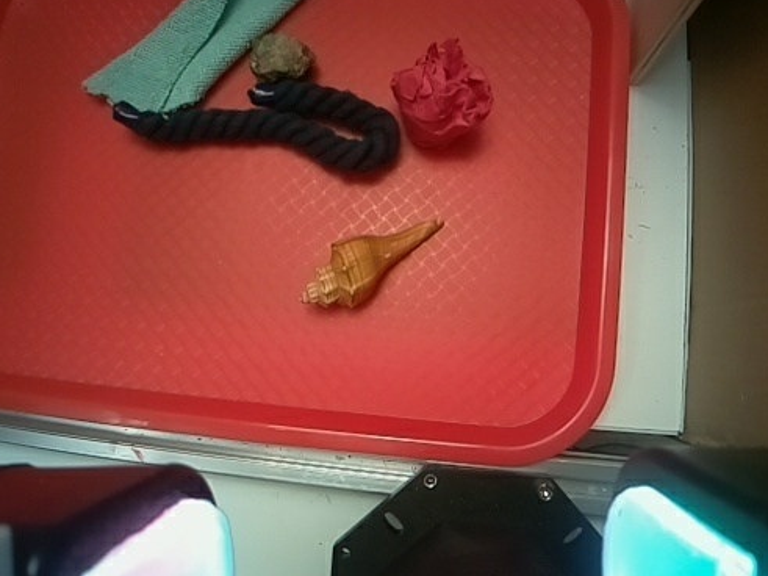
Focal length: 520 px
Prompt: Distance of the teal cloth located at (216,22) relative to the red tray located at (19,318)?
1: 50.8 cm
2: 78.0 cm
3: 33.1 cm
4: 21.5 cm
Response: 4: 21.5 cm

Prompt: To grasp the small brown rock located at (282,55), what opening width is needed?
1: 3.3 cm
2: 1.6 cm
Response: 1: 3.3 cm

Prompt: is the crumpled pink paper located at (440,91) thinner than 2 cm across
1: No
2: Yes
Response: 1: No

